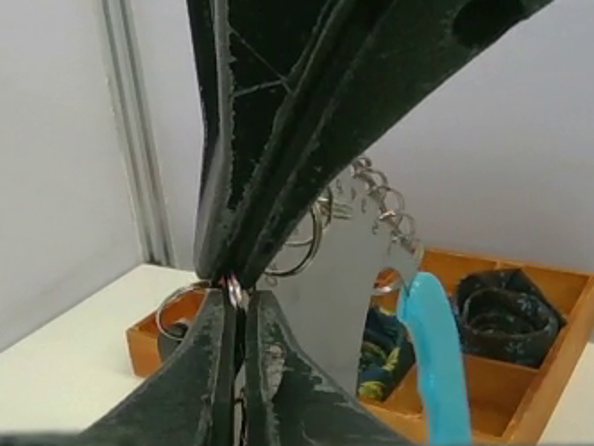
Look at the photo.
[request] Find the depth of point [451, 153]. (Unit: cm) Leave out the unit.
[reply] 70.1
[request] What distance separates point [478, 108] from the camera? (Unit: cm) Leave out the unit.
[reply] 67.2
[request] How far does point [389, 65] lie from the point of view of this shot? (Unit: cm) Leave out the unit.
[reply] 9.3
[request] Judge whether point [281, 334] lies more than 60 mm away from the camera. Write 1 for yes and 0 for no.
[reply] 1
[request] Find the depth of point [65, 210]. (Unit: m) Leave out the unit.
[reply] 0.805
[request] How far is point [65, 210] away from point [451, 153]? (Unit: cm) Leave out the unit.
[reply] 44.0
